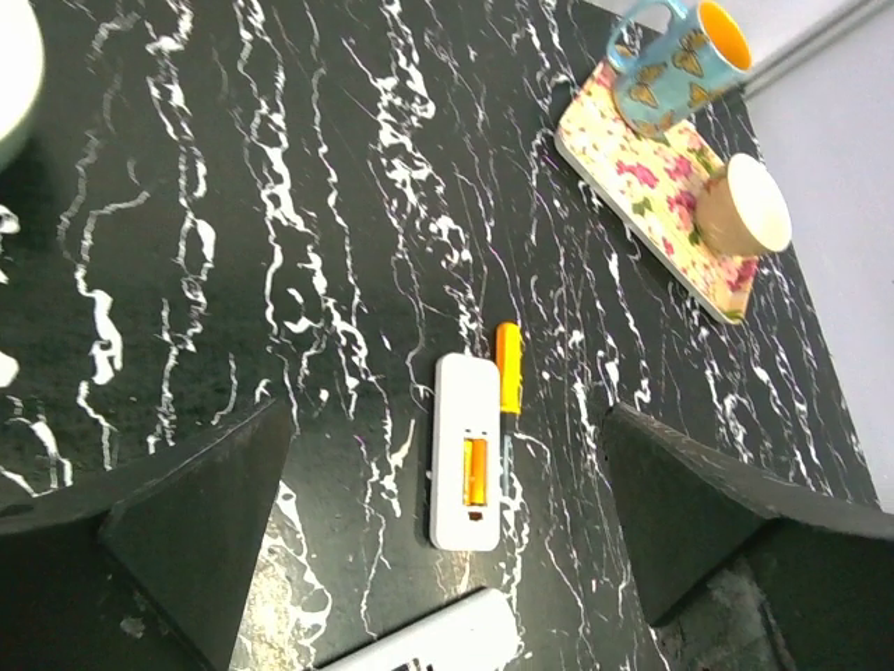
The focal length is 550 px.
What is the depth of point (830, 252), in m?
0.758
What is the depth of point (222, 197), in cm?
34.9
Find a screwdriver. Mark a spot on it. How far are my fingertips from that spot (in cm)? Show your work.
Where the fingertips would meet: at (441, 411), depth ≈ 14.9 cm
Screwdriver: at (507, 332), depth ≈ 42.3 cm
Ahead = object depth - fingertip depth = 42.3 - 14.9 = 27.4 cm
Right of the fingertips ≈ 4.7 cm
Down from the fingertips ≈ -2.6 cm
Straight-line distance = √(ahead² + right² + down²) = √(27.4² + 4.7² + (-2.6)²) = 27.9 cm
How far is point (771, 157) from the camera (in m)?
0.821
